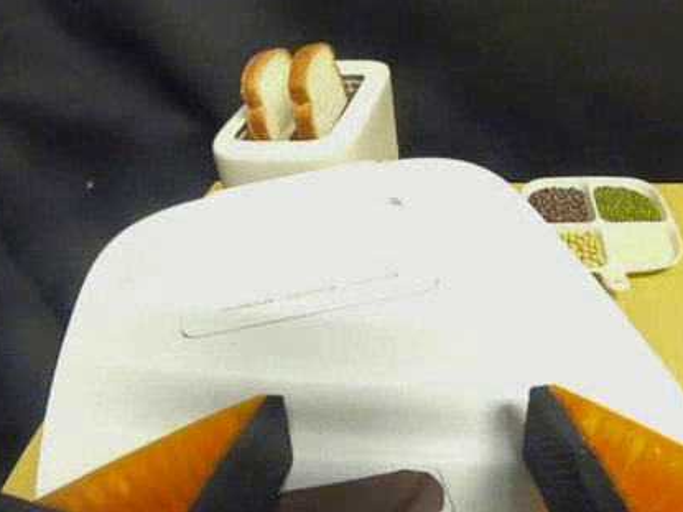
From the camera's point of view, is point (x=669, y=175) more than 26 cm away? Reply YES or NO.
YES
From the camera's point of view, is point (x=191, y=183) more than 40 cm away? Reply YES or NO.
YES
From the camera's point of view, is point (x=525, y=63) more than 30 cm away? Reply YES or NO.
YES
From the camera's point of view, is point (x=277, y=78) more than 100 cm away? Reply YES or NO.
NO
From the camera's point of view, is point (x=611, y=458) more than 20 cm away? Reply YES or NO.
NO
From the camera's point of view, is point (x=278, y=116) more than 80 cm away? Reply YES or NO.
NO
